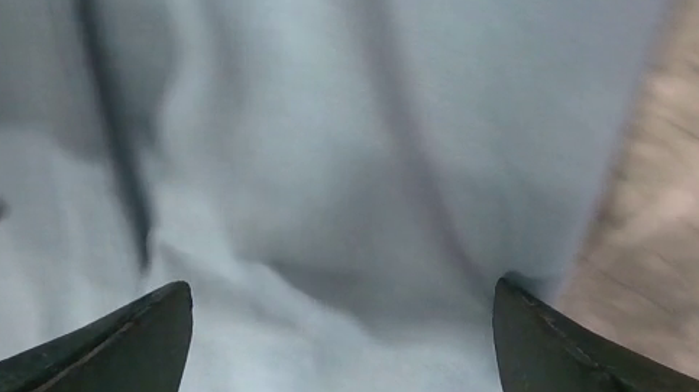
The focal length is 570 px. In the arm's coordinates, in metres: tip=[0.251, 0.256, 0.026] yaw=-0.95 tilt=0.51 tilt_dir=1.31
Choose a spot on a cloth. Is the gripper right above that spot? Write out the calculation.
Cloth: at (356, 91)
Where the gripper would land: (360, 267)
Gap right in the image ≈ -0.001 m
Gap up in the image ≈ 0.050 m
Image right, in the arm's axes = (cos(yaw), sin(yaw)) = (cos(-0.95), sin(-0.95)) = (0.582, -0.813)
Image up, in the arm's axes = (-sin(yaw), cos(yaw)) = (0.813, 0.582)
Move = gap right * image right + gap up * image up = -0.001 * (0.582, -0.813) + 0.050 * (0.813, 0.582) = (0.040, 0.030) m
Goal = tip + move = (0.251, 0.256) + (0.040, 0.030) = (0.291, 0.286) m
Distance to move = sqrt(0.040^2 + 0.030^2) = 0.050 m
Lined up (within 0.02 m)? 0.050 >= 0.02, so no
